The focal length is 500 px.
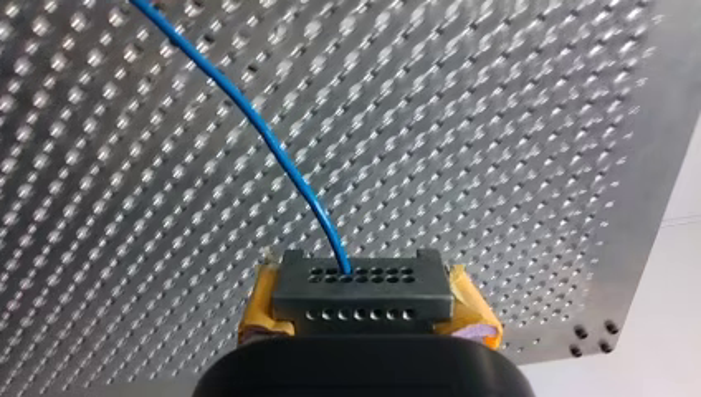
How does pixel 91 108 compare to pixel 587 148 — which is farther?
pixel 587 148

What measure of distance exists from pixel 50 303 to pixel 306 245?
205mm

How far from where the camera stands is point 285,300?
0.11 m

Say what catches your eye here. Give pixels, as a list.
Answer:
- thin blue cable [248,116]

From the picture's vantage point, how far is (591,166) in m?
0.36

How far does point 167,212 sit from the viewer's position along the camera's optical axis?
34.6 cm

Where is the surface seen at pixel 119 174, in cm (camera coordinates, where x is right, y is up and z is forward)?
(-15.1, 2.5, 32.5)

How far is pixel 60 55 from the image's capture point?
0.28m

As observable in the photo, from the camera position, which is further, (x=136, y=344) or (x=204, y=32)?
(x=136, y=344)

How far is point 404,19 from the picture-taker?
28.1 cm

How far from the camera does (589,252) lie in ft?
1.35

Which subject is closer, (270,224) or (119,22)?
(119,22)

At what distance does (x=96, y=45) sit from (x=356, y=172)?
171 millimetres

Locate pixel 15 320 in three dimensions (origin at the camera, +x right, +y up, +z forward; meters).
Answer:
(-0.267, -0.085, 0.395)

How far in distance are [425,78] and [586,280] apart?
24.8 cm

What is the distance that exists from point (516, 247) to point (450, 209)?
0.239ft

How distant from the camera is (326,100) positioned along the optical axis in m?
0.31

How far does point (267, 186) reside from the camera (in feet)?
1.12
